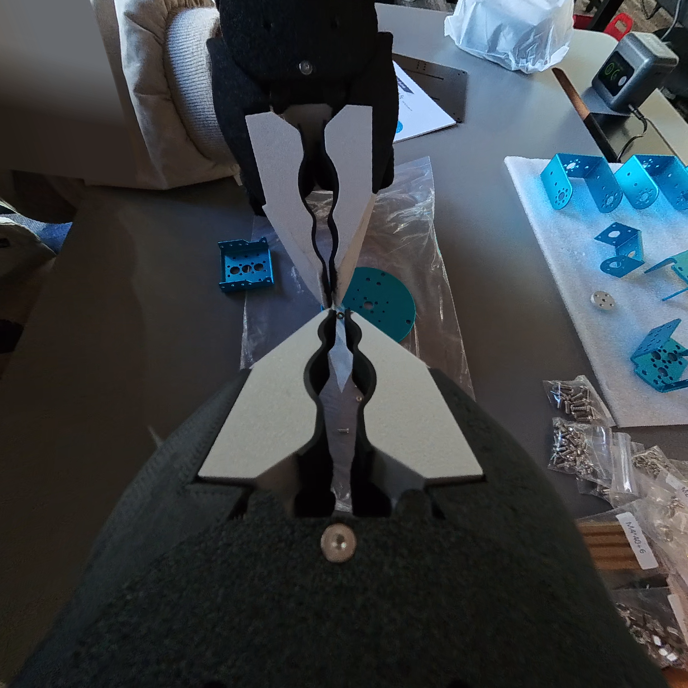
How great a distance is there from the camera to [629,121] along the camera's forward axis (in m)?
0.42

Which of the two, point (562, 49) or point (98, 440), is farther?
point (562, 49)

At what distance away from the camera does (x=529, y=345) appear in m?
0.24

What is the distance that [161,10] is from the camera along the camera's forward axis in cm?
20.1

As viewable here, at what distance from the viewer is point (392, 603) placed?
0.04 metres

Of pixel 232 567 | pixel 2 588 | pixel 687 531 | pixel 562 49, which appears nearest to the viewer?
pixel 232 567

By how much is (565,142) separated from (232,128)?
0.45 meters

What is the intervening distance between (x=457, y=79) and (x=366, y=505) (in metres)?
0.55

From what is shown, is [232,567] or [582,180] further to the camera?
[582,180]

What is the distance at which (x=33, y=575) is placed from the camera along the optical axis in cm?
15.4

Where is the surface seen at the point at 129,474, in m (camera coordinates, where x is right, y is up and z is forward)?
(-0.132, -0.080, 0.178)

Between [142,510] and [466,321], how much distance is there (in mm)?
246

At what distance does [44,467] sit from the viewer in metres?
0.17

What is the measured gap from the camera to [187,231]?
0.26m

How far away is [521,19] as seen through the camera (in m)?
0.40

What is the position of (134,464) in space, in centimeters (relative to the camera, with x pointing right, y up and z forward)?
(-13.1, -7.5, 18.0)

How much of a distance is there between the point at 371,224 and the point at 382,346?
0.694 feet
